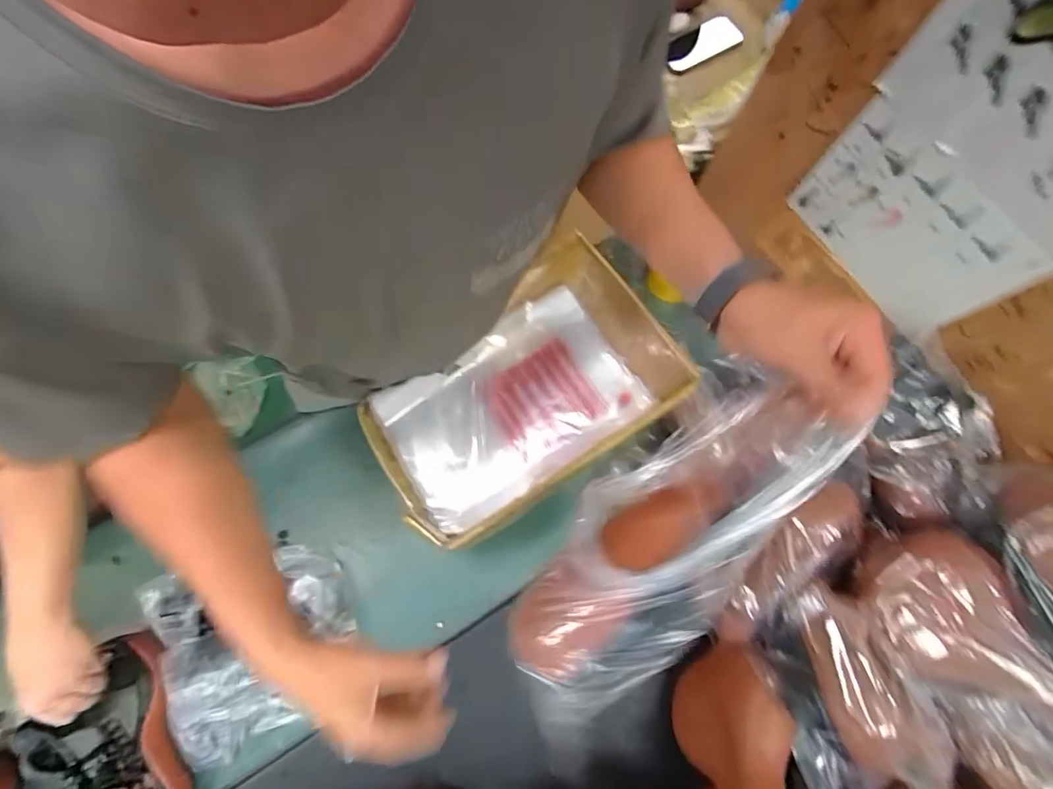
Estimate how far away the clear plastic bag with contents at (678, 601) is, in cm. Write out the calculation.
Opposite edges: (784, 397), (547, 686)
Physical span ≈ 30.3 cm
Span in the image = √((784 - 547)² + (686 - 397)²) = 374 px
Focal length ≈ 460 px
Depth = focal length × physical span / span in the image = 460 × 30.3 / 374 = 37.3 cm
